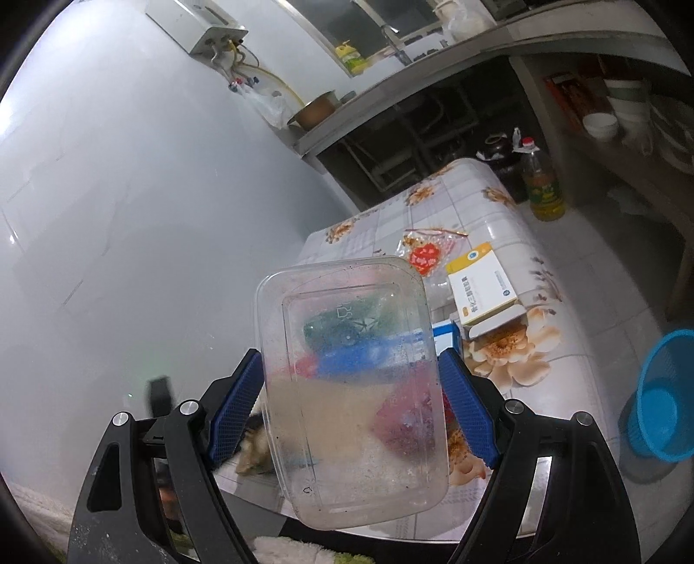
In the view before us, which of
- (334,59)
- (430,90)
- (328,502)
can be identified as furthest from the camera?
(334,59)

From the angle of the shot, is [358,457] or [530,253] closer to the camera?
[358,457]

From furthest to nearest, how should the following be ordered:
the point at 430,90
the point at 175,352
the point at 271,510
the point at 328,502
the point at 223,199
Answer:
the point at 430,90 → the point at 223,199 → the point at 175,352 → the point at 271,510 → the point at 328,502

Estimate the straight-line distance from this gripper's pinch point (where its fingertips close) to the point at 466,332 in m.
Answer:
0.181

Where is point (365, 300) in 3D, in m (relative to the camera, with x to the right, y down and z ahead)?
(0.006, 0.007, 0.125)

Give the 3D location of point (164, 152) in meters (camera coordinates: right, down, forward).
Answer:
(-0.508, -0.361, 0.518)

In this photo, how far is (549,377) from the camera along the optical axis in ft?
0.629

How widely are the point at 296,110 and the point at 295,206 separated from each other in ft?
2.144

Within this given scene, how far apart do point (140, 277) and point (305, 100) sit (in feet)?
4.683

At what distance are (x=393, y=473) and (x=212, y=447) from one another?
89mm

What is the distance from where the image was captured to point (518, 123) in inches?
38.22

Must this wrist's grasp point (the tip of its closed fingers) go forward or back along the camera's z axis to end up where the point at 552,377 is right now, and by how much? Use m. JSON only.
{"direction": "forward", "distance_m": 0.060}

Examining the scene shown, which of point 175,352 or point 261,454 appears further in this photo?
point 175,352

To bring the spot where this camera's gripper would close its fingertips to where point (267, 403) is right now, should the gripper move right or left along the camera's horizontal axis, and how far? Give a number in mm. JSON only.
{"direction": "left", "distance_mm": 41}

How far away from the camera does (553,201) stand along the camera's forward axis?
783mm

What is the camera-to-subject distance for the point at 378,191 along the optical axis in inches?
62.57

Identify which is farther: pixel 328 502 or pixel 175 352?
pixel 175 352

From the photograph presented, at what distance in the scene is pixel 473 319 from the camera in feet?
0.866

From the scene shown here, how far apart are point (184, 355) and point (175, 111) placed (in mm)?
731

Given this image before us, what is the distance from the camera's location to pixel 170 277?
475 mm

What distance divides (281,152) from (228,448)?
1120 mm

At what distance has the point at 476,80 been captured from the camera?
89.2 cm

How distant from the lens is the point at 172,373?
41.0 centimetres

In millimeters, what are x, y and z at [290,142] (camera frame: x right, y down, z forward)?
(-285, -651, 1067)

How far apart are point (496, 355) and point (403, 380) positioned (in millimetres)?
183

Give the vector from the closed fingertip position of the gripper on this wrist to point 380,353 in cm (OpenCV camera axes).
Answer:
(1.1, -0.6, -0.9)

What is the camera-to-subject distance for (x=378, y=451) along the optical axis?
110 mm
